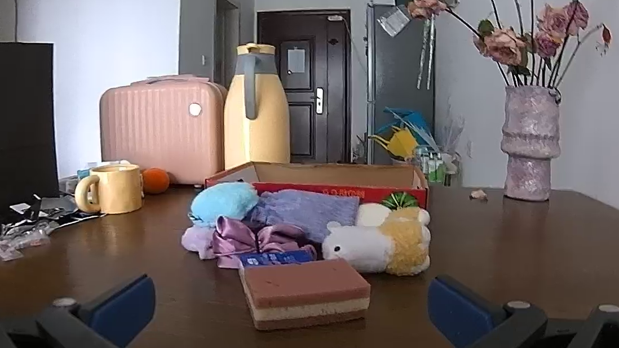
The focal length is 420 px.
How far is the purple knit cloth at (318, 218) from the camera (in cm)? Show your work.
Actual size ≈ 12.7 cm
Opposite edges: (253, 211), (354, 222)
Size in pixels = √((354 - 253)² + (222 - 211)²) = 102 px
Distance from the camera = focal length · actual size / size in pixels = 420 · 12.7 / 102 = 52.3 cm
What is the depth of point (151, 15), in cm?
303.0
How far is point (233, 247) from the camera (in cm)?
45.7
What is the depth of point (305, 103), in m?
5.196
